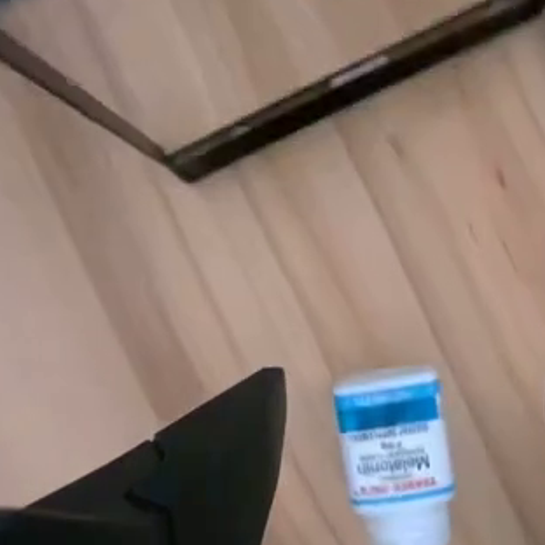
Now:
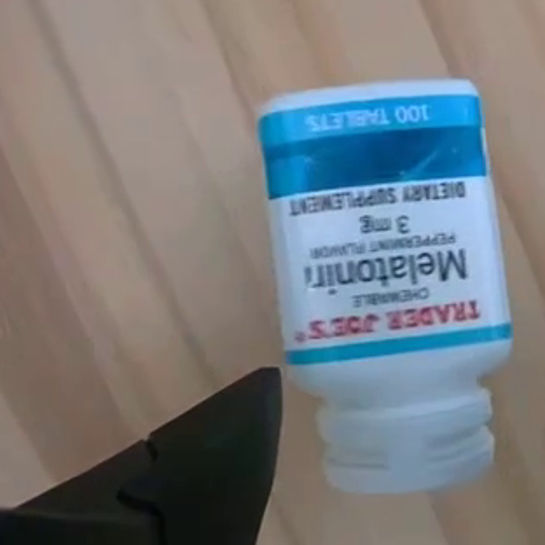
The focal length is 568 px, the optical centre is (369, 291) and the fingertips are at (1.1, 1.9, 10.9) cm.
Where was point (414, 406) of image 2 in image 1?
[409, 523]
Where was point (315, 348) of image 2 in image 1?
[363, 499]
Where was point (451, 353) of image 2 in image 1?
[424, 501]
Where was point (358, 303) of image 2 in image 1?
[381, 480]
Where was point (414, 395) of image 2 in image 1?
[409, 518]
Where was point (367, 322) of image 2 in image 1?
[385, 488]
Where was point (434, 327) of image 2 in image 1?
[415, 490]
